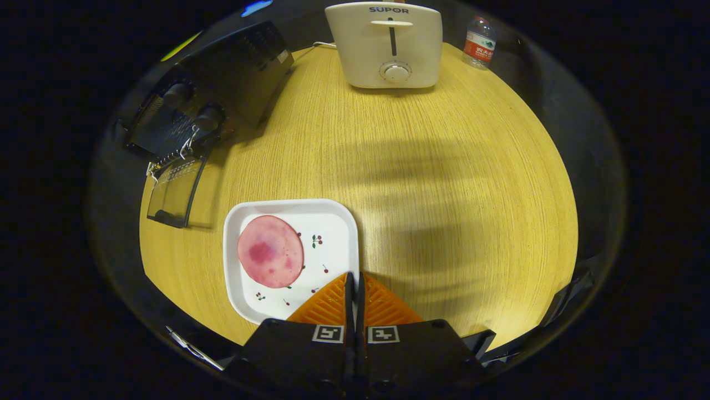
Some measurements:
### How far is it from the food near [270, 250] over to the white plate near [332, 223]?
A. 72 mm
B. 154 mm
A

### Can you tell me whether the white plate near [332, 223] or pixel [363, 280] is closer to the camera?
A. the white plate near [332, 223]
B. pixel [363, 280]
B

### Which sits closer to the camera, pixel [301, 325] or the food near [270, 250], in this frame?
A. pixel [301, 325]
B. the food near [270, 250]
A

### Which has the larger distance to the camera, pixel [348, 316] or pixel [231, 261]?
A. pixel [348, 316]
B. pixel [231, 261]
B

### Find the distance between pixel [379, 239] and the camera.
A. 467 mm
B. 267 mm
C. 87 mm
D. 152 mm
D

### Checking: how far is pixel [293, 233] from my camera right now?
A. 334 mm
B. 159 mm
B

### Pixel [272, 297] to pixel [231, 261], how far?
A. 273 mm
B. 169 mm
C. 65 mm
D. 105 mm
C

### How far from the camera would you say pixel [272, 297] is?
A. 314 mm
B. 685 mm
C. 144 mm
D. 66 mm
C

